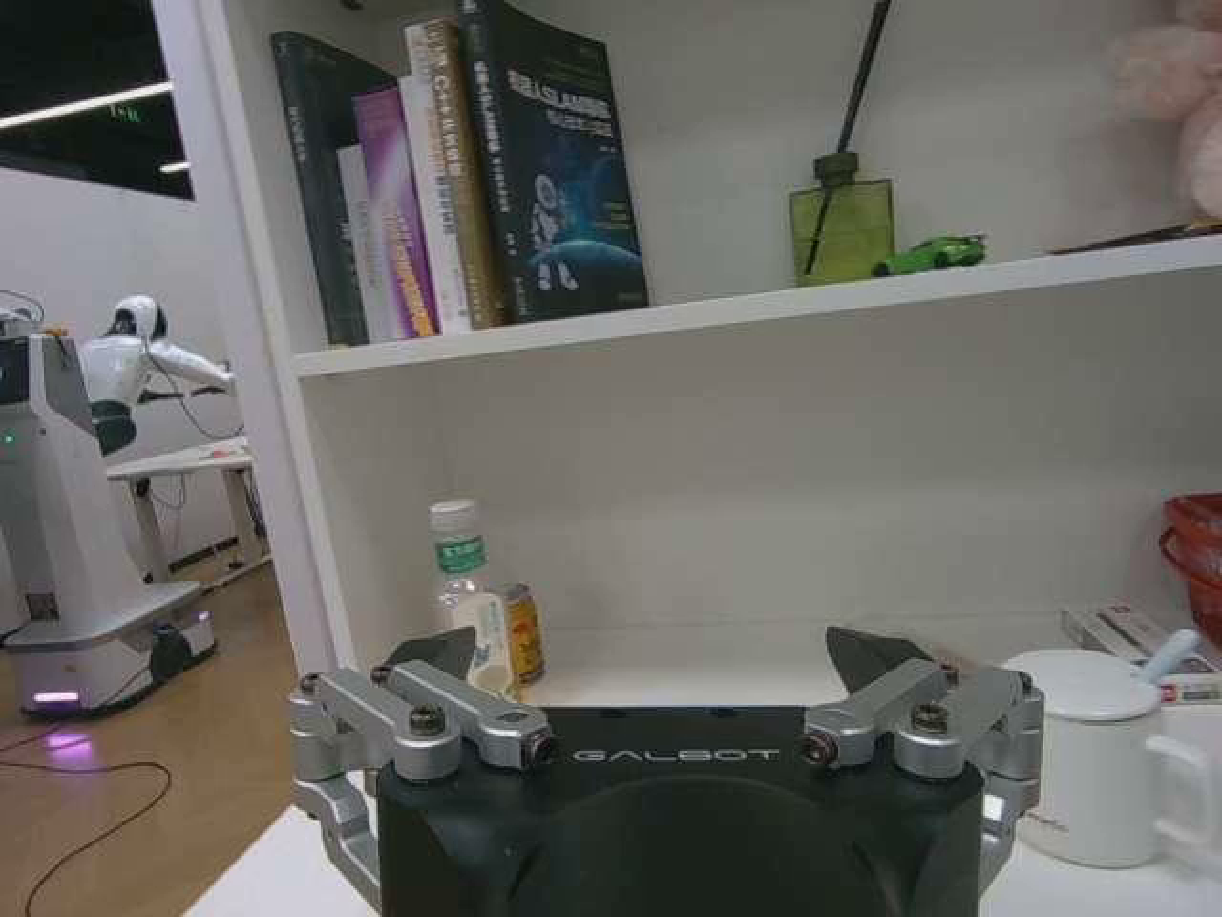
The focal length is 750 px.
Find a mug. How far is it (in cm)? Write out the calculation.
Position in the image: (1106, 759)
Edges: (1107, 654), (1121, 866)
Span in the image = sqrt((1121 - 1107)^2 + (866 - 654)^2) = 212 px
Real span ≈ 11.7 cm
Depth = focal length * real span / span in the image = 750 * 11.7 / 212 = 41.4 cm
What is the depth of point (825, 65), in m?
0.687
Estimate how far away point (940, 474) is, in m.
0.744
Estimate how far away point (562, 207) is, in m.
0.641
